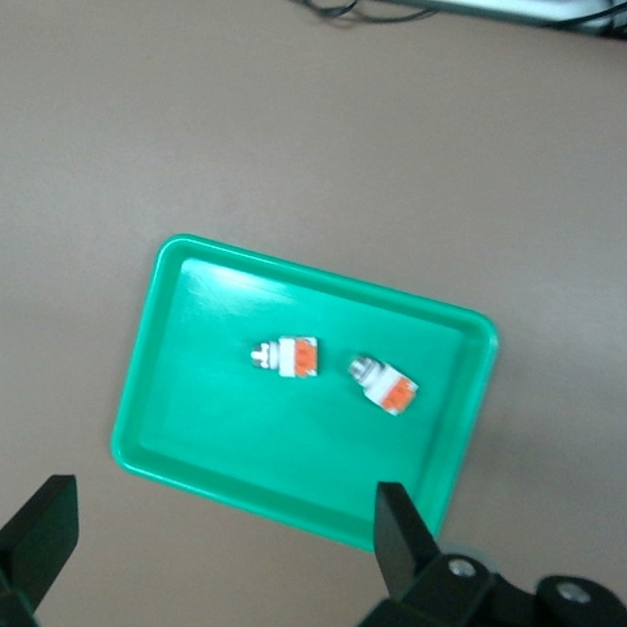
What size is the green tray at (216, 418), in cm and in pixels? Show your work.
Real size ≈ 33.7 cm
Edges: (133, 354), (467, 443)
Size in the image = √((467 - 133)² + (443 - 354)²) = 346 px
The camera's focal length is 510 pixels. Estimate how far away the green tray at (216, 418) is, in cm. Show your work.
Distance from the camera = focal length · real size / size in the image = 510 · 33.7 / 346 = 49.7 cm
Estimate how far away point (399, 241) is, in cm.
49.6
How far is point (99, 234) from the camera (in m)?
0.533
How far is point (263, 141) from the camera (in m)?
0.507
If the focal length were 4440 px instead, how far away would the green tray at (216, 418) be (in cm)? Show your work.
Distance from the camera = focal length · real size / size in the image = 4440 · 33.7 / 346 = 432.5 cm
